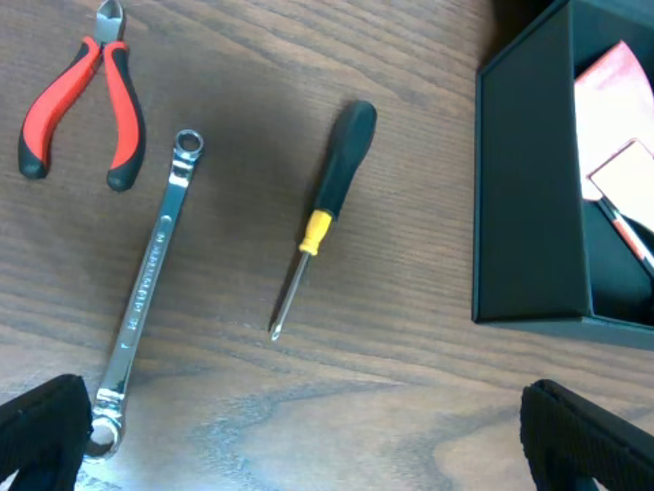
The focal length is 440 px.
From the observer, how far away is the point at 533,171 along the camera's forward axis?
252mm

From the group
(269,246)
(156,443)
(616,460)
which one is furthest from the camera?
(269,246)

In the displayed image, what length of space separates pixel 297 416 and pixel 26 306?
0.14 meters

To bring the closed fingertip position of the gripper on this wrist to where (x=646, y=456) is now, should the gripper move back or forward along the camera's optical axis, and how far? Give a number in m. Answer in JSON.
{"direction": "back", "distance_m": 0.030}

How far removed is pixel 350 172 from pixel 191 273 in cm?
10.5

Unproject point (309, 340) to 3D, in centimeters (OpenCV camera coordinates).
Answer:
(-1.0, 5.2, 24.1)

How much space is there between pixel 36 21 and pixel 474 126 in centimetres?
27.4

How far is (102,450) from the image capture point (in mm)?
196

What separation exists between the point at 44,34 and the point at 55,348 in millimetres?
166

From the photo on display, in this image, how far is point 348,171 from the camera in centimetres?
25.4

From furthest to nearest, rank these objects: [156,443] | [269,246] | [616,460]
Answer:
[269,246] → [156,443] → [616,460]

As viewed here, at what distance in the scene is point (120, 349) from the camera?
20.5cm

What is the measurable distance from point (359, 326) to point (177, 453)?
0.11 meters

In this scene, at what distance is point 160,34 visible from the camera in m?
0.25

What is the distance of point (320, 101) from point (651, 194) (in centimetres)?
21.9

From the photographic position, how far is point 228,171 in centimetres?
24.7

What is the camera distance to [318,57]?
0.28 metres

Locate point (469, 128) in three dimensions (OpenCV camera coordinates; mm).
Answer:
(98, -80, 310)

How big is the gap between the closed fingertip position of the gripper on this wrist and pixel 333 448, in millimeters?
156

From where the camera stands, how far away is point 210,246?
9.24 inches

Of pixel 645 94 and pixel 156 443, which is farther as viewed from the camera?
pixel 645 94

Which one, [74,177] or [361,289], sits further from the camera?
[361,289]

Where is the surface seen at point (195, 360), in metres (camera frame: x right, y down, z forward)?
(-0.066, 0.058, 0.220)

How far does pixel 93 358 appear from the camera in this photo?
0.673ft

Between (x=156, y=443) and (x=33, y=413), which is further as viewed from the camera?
(x=156, y=443)

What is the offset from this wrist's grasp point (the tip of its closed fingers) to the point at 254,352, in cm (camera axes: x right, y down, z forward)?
(-3.3, 2.2, 13.5)

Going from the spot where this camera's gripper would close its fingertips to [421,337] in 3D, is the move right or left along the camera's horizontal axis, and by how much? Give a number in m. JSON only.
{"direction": "right", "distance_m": 0.061}
